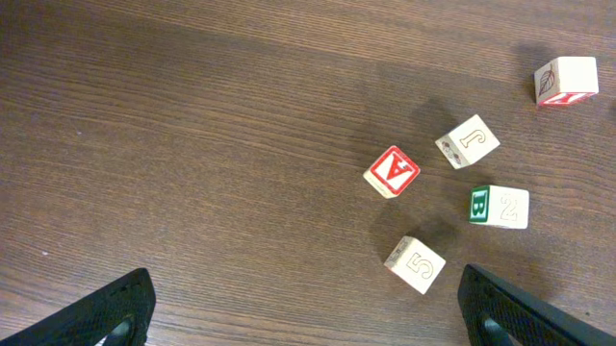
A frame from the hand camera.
The red leaf cube at pixel (567, 79): still ahead of the fingertips after they advance 100 mm in the direction they face? Reply YES or NO.
Answer: YES.
If I want the jaws centered on the red leaf cube at pixel (567, 79) vertically in the wrist view, how far up or down do I go? Roughly is fine.
Answer: Up: 31 mm.
What's the lateral misalignment of the red leaf cube at pixel (567, 79) relative to the jaws? Roughly is fine.
Answer: Right: 213 mm.
